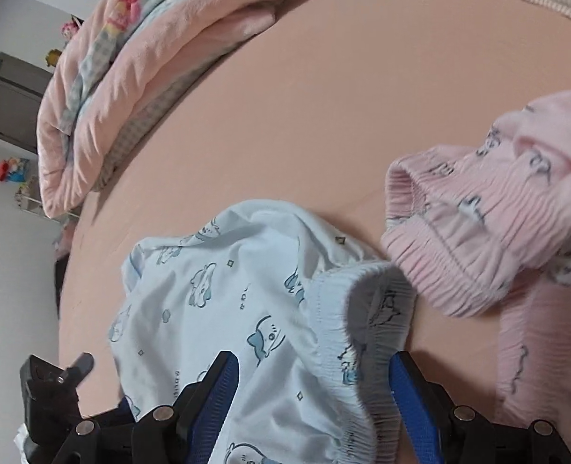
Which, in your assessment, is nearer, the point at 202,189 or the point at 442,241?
the point at 442,241

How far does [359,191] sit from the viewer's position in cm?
18.1

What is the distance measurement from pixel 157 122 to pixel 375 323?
79.2 cm

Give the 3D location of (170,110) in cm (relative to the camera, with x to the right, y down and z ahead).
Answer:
(-29.6, -31.8, 65.7)

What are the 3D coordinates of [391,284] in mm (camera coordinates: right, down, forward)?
(50, 24, 129)

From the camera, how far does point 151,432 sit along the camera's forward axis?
6.0 centimetres

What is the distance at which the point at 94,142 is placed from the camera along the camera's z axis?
63.0cm

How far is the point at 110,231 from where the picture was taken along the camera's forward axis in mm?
639

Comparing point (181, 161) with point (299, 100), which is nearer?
point (299, 100)

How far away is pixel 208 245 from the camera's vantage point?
24.1 centimetres

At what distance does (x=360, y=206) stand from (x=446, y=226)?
0.083 metres

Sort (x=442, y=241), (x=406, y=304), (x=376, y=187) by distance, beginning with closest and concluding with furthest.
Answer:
(x=442, y=241) → (x=406, y=304) → (x=376, y=187)

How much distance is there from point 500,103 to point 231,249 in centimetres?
22.1

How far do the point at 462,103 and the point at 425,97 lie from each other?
29 mm

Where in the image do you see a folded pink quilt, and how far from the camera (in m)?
[129, 72], 0.497 m

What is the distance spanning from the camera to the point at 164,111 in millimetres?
689

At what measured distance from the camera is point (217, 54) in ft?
1.816

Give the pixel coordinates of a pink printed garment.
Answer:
(551, 236)

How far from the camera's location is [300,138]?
9.62 inches
